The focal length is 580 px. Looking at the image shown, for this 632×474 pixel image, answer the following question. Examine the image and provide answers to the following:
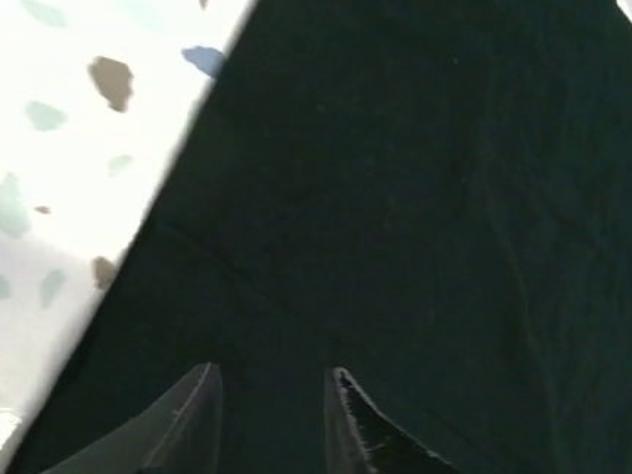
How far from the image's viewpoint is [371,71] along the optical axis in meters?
0.273

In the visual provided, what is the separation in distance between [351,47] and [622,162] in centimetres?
22.2

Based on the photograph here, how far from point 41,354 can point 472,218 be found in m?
0.222

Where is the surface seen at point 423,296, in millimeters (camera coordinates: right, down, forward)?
(57, 32, 304)

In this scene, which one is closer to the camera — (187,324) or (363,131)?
(187,324)

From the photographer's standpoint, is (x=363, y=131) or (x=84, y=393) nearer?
(x=84, y=393)

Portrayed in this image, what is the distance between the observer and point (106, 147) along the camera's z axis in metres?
0.213

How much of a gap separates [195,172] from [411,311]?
0.136 m

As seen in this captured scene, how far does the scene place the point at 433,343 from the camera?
1.023 ft

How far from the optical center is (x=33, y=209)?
0.662 feet

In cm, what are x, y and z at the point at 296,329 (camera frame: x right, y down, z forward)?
(-0.9, 4.3, 26.4)

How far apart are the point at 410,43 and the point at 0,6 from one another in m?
0.176

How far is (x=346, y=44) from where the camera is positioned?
26.4cm

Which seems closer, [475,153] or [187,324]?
[187,324]

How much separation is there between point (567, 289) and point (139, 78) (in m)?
0.289

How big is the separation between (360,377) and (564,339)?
16.7 cm

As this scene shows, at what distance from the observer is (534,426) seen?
36.6 centimetres

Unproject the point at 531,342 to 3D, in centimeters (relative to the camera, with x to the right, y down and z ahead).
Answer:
(13.4, 6.6, 35.5)

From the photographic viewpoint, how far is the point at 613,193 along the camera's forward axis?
1.255 feet

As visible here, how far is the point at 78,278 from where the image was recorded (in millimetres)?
212

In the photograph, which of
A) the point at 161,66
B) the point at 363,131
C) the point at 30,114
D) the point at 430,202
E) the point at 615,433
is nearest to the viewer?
the point at 30,114

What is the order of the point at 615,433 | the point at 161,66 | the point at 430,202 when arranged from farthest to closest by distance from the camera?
the point at 615,433 > the point at 430,202 > the point at 161,66

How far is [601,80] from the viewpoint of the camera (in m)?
0.363
